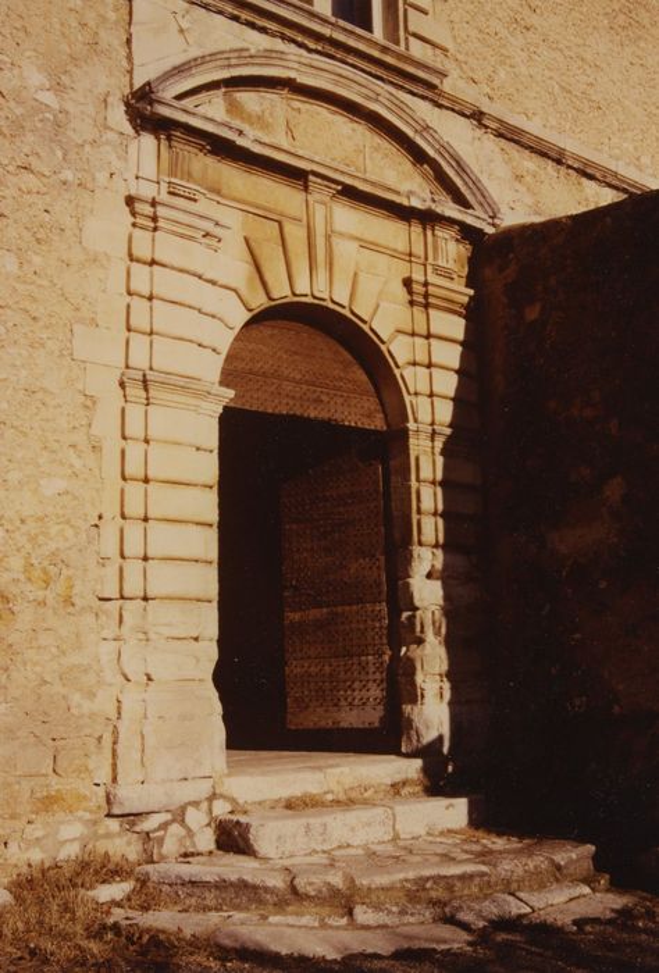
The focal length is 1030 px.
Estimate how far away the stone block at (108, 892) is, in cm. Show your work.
Edges: (86, 894), (133, 888)
Physical size ≈ 20.9 cm
Size in the image = √((133 - 86)² + (894 - 888)²) = 47 px
Depth = focal length × physical size / size in the image = 1030 × 20.9 / 47 = 458.0 cm
